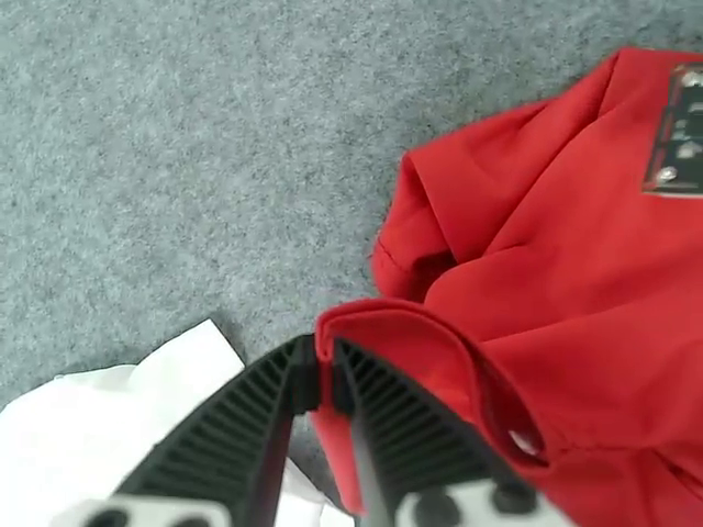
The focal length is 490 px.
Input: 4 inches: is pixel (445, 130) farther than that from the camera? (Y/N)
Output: Y
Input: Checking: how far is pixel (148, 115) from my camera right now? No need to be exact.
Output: 12 inches
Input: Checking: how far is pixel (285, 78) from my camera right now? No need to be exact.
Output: 11 inches
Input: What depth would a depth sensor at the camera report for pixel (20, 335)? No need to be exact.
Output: 12 inches
